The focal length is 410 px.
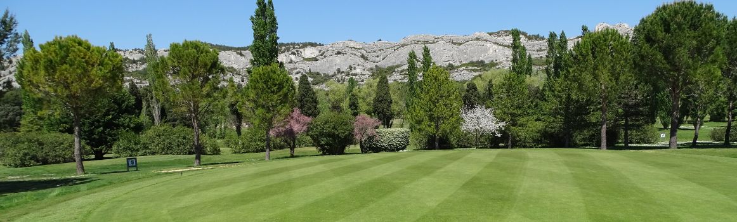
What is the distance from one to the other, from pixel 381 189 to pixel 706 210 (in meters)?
8.40

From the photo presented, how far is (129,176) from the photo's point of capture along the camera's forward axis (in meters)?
25.6

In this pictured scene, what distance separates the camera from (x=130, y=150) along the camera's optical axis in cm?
5666

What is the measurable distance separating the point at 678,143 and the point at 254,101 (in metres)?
52.0

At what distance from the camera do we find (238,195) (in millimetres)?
13258

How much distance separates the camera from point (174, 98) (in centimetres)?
3475

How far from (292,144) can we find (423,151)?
960 inches

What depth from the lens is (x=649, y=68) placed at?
38.0m

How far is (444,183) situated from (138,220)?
9361 millimetres

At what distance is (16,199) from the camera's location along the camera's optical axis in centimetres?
1638

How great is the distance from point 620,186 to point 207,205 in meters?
12.8

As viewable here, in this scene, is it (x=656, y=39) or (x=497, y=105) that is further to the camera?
(x=497, y=105)

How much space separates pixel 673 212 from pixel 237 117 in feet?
254

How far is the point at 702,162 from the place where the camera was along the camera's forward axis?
19.7m

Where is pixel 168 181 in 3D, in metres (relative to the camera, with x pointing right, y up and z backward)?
(-9.48, -3.35, -19.27)

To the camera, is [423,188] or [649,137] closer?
[423,188]

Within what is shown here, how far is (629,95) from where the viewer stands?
1908 inches

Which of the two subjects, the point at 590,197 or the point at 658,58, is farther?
the point at 658,58

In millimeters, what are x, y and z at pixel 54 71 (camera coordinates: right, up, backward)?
(-21949, 2769, -28406)

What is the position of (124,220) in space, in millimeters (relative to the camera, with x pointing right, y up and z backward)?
(-6474, -2904, -10797)

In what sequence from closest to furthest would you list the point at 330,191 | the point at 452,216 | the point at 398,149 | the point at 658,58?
the point at 452,216
the point at 330,191
the point at 658,58
the point at 398,149

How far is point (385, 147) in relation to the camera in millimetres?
55281

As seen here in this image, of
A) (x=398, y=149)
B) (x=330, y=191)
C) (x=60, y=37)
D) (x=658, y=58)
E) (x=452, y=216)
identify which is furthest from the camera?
(x=398, y=149)
